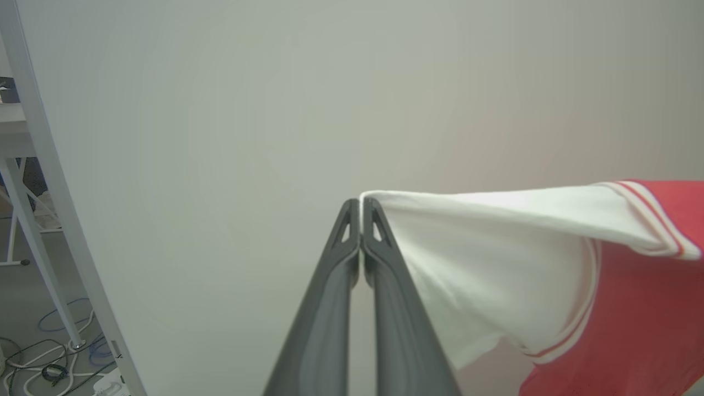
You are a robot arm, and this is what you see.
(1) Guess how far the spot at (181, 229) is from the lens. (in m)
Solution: Approximately 0.303m.
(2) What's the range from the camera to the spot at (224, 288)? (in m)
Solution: Approximately 0.329m.
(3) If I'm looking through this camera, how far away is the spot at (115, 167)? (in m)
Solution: Approximately 0.279m.
